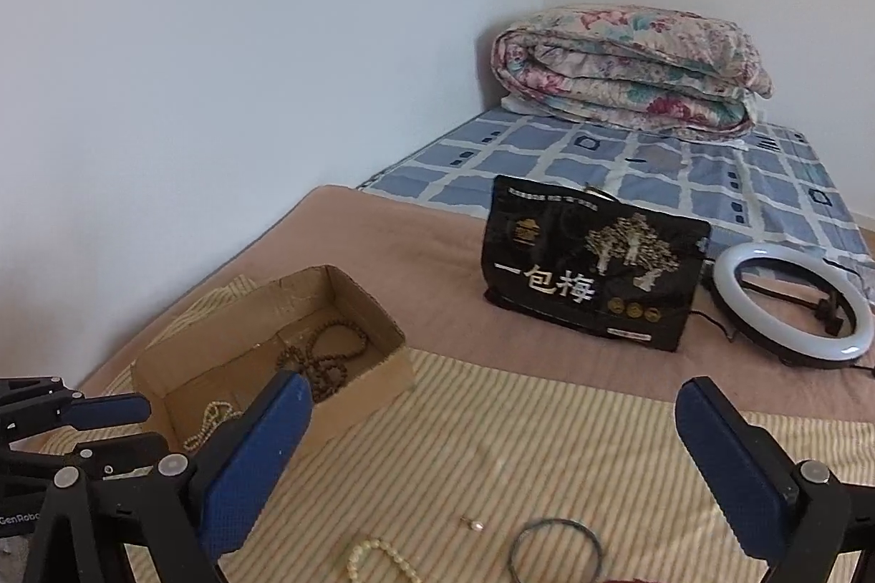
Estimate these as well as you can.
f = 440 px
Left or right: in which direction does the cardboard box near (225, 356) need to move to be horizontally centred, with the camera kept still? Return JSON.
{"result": "right"}
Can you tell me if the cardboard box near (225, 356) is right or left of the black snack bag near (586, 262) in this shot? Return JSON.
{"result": "left"}
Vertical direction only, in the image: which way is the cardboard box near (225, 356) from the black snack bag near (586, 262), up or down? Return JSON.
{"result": "down"}
